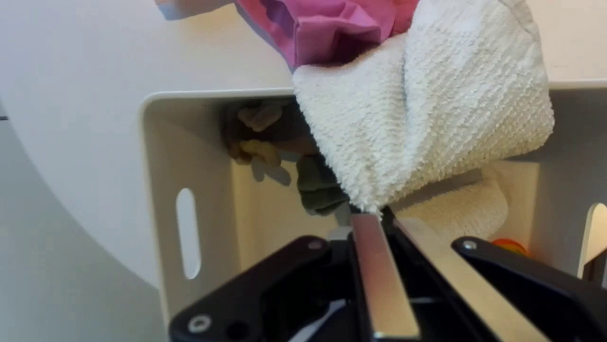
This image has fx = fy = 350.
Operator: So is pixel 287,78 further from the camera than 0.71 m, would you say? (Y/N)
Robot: N
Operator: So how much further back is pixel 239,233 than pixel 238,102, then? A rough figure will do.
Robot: around 0.11 m
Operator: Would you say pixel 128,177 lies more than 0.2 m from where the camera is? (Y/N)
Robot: Y
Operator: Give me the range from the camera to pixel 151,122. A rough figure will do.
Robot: around 0.30 m
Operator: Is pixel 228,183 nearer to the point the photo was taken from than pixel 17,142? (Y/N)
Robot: Y
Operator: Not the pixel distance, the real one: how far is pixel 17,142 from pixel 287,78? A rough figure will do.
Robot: around 0.43 m
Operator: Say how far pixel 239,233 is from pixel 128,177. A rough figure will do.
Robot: around 0.18 m
